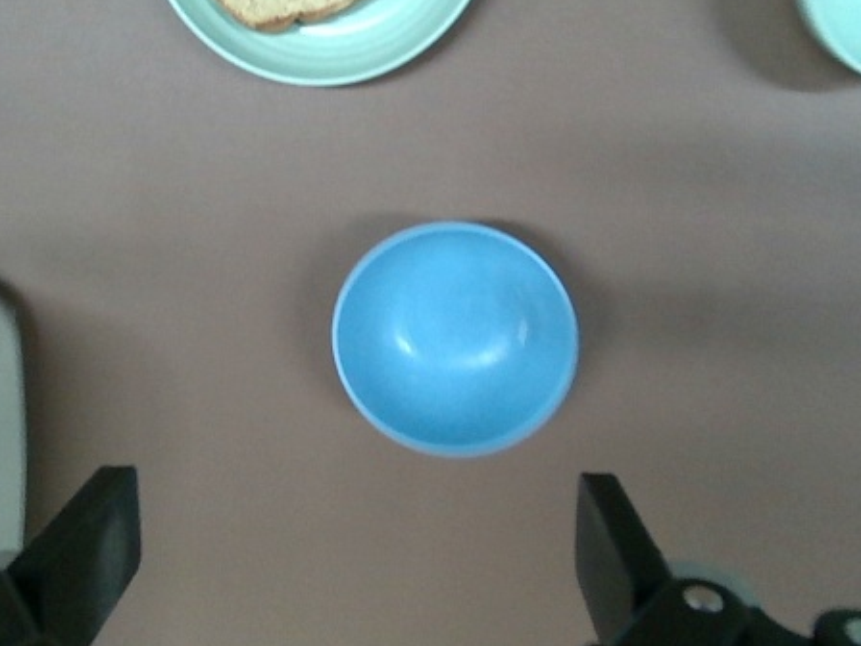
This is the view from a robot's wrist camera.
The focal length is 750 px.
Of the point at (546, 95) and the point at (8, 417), the point at (546, 95) is lower.
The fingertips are three hundred one millimetres off the work surface.
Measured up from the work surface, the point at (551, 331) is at twenty-eight millimetres.
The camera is four hundred forty-nine millimetres above the work surface.
